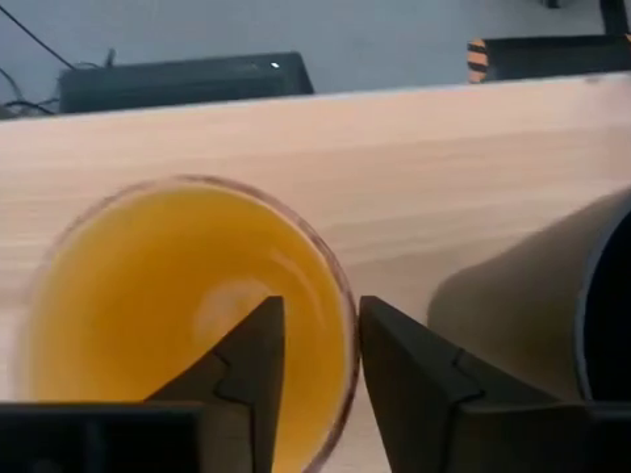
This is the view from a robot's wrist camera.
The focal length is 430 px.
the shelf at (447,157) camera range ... 0.216 m
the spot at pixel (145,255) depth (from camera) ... 0.117 m
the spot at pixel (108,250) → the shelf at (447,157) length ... 0.165 m
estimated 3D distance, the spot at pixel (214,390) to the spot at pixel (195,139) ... 0.181 m
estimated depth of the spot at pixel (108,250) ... 0.114 m
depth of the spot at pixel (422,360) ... 0.072 m
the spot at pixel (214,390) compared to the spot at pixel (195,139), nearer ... The spot at pixel (214,390)
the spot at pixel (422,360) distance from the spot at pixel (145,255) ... 0.081 m
